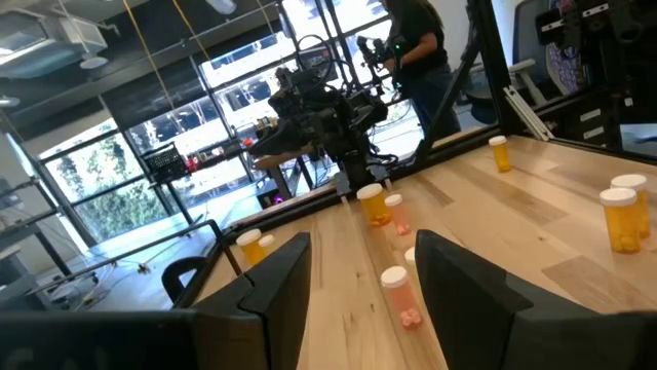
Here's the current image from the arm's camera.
> which direction should the robot hand go, and how much, to face the pink bottle at pixel (395, 283) straight on
51 mm to the right, 142 mm down
> How far is the pink bottle at pixel (395, 283) in front of your fingers, counting only the direction they point?
176 mm
